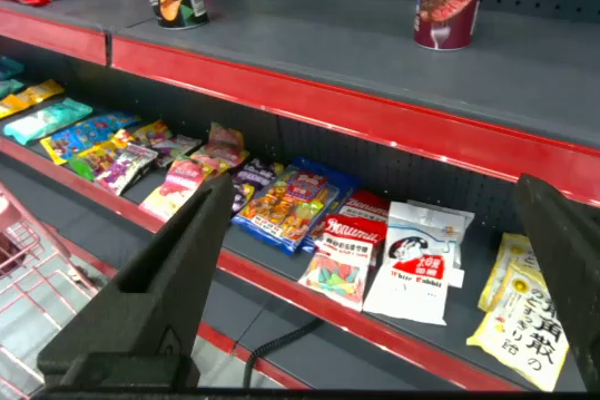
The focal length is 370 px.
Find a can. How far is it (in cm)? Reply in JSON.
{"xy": [445, 19], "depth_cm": 38.5}
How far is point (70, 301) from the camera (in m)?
1.245
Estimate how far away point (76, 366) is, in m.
0.063
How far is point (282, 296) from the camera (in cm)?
71.3
